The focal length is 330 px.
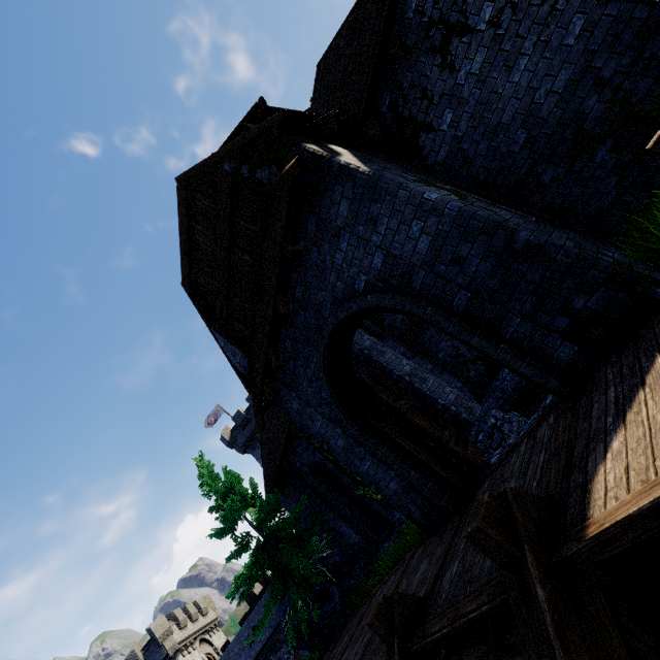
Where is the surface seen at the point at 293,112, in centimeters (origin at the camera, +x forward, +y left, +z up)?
(568, 63, 374)

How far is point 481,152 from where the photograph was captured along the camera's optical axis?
6.61m

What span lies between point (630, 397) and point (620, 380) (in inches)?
20.5

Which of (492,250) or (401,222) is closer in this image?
(492,250)

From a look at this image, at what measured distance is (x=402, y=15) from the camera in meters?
6.55

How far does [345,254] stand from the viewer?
5848mm

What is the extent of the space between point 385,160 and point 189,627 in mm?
46755

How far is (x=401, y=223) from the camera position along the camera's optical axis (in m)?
4.97

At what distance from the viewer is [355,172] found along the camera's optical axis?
512cm

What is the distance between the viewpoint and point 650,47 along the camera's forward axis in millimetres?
4863

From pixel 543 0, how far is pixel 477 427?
8.66 m

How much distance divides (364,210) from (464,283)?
1921mm

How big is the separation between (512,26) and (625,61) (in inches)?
74.1

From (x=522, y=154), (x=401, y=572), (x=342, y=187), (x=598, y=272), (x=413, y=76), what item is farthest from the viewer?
(x=401, y=572)

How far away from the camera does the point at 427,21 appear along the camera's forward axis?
6.34 m

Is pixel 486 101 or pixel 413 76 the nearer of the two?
pixel 486 101

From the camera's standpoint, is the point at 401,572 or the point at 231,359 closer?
the point at 401,572

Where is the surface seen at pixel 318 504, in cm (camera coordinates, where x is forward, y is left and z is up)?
(1548, 56, -820)

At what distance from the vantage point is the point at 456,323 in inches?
191

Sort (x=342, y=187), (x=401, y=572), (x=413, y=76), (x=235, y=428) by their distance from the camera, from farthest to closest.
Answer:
(x=235, y=428), (x=401, y=572), (x=413, y=76), (x=342, y=187)

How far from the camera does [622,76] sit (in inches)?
202

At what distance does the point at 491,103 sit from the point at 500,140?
684 millimetres

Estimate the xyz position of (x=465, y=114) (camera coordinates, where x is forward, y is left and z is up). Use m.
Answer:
(6.53, -2.68, 4.26)
